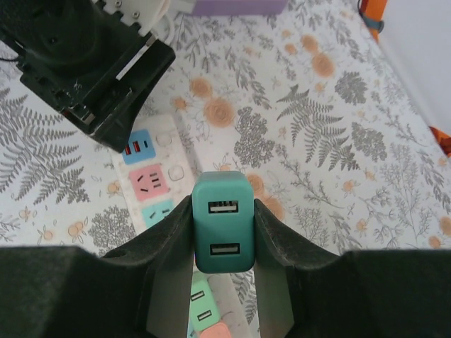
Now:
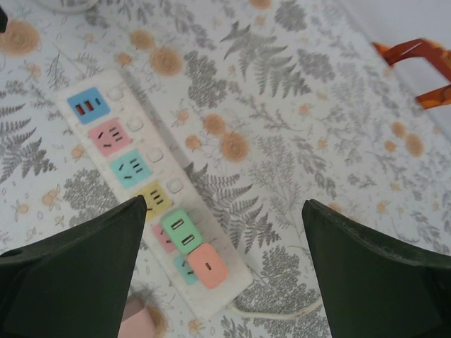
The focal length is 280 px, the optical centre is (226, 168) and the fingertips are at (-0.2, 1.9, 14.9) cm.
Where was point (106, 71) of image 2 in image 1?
[161, 115]
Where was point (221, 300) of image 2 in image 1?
out of view
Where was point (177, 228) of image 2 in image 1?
[196, 300]
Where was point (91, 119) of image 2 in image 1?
[135, 160]
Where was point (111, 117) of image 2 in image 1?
[155, 162]
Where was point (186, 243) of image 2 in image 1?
[201, 318]
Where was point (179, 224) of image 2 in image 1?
[199, 296]
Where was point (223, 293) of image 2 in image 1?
out of view
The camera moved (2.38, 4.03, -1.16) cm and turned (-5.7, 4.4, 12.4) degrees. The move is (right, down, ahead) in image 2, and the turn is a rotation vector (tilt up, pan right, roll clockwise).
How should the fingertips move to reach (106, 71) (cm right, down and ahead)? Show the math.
Match in image 1: (161, 115)
Lens distortion: small
Without the rotation = (161, 115) rotated by (5.7, -4.4, -12.4) degrees = (123, 103)
Parallax in y = 103 - 71 = 32 px
Pixels from centre = 103 - 168 = -65 px
Depth = (focal length × move down - pixels from centre × move ahead) / parallax = (280 × 4.03 - (-65) × (-1.16)) / 32 = (1128.4 - 75.4) / 32 = 1053 / 32 = 32.9 cm
Right of the camera = (x - centre x) × depth / focal length = (106 - 226) × 32.9 / 280 = -14.1 cm
Down from the camera = (y - centre y) × depth / focal length = (71 - 168) × 32.9 / 280 = -11.4 cm
Offset = (right, down, depth) - fingertips = (-14.1, -11.4, 32.9) - (-0.2, 1.9, 14.9) = (-13.9, -13.3, 18.0) cm
Between the fingers? no
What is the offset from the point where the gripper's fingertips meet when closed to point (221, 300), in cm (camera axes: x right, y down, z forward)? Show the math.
Match in image 1: out of view, so can't triangulate
Estimated depth ≈ 30.9 cm
Right of the camera = (x - centre x) × depth / focal length = (221 - 226) × 30.9 / 280 = -0.6 cm
Down from the camera = (y - centre y) × depth / focal length = (300 - 168) × 30.9 / 280 = 14.6 cm
Offset = (right, down, depth) - fingertips = (-0.6, 14.6, 30.9) - (-0.2, 1.9, 14.9) = (-0.4, 12.7, 16.0) cm
Between the fingers? no
